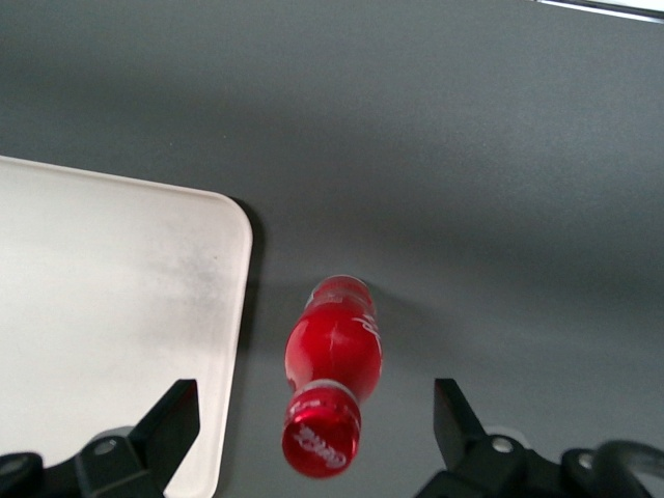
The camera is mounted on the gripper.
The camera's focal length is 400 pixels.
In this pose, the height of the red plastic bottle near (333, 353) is 18.4cm.
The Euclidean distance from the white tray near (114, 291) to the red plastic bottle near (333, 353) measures 22.6cm.
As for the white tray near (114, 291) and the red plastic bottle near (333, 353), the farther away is the white tray.
